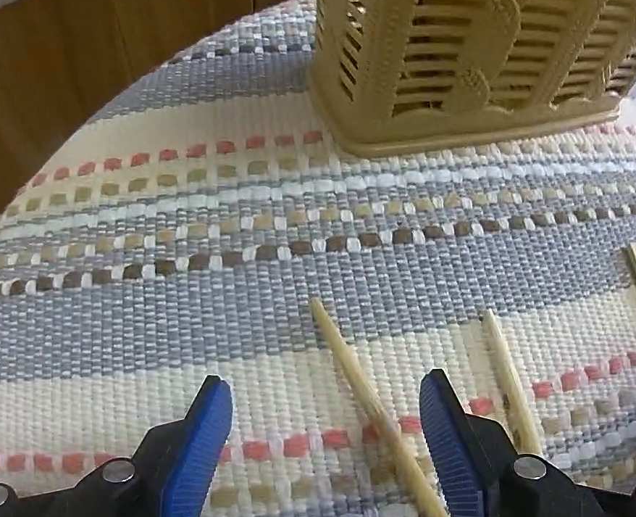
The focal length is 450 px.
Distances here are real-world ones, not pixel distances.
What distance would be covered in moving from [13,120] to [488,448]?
46.5cm

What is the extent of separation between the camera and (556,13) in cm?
13.3

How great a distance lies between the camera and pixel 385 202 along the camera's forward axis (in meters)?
0.178

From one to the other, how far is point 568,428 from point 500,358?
0.129 feet

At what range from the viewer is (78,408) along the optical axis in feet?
0.436

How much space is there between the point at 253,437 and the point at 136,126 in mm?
149

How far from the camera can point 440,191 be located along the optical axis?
18.2cm

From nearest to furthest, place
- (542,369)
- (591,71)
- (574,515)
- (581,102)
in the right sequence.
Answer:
(574,515)
(542,369)
(591,71)
(581,102)

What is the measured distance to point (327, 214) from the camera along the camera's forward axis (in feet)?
0.568

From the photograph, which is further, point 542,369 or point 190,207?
point 190,207

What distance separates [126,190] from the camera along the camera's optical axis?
175 millimetres

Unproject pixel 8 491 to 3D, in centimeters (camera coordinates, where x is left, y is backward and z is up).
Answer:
(6.1, -6.3, -4.5)

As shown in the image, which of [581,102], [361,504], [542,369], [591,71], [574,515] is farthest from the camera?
[581,102]

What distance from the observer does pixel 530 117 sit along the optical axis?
0.629ft

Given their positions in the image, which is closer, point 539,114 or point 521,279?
point 521,279

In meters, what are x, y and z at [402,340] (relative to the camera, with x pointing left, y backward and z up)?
(-0.029, -0.151, -0.028)

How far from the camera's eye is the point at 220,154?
186 millimetres

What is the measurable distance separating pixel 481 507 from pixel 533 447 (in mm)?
77

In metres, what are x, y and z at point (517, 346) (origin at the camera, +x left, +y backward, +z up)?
(-0.074, -0.151, -0.032)

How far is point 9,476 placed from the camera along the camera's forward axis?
118 millimetres

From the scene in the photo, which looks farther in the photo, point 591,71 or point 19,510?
point 591,71

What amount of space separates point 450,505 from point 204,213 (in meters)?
0.135
